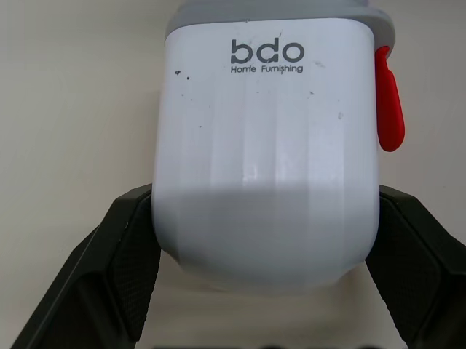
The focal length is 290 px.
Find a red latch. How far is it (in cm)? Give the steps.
Position in the image: (389, 102)
Edge pixels: (385, 46), (392, 151)
Apparent size = sqrt((392 - 385)^2 + (151 - 46)^2) = 105 px
Physical size ≈ 3.2 cm
Depth = focal length * physical size / apparent size = 290 * 3.2 / 105 = 8.8 cm
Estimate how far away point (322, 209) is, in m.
0.067
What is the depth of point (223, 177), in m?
0.070
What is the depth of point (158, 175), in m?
0.076
